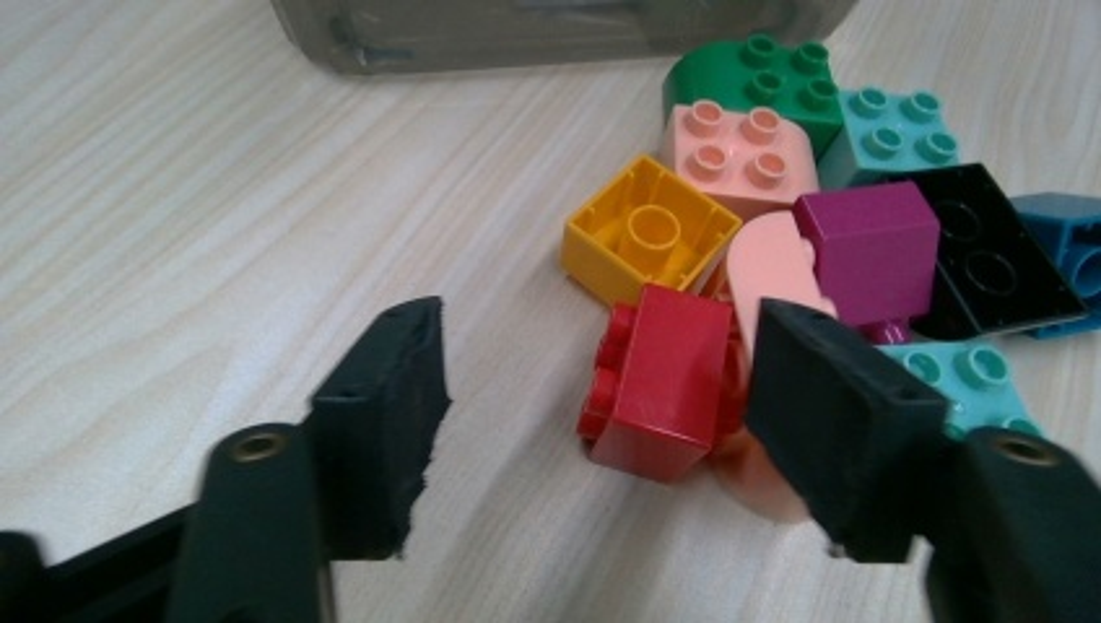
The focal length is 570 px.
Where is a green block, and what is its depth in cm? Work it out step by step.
Location: (746, 73)
Edges: (677, 63), (838, 105)
Size in pixels = √((838 − 677)² + (105 − 63)²) = 166 px
Actual size ≈ 5.1 cm
Distance from the camera = focal length × actual size ÷ size in pixels = 570 × 5.1 ÷ 166 = 17.5 cm
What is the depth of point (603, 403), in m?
0.112
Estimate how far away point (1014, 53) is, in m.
0.220
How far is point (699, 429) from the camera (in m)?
0.104
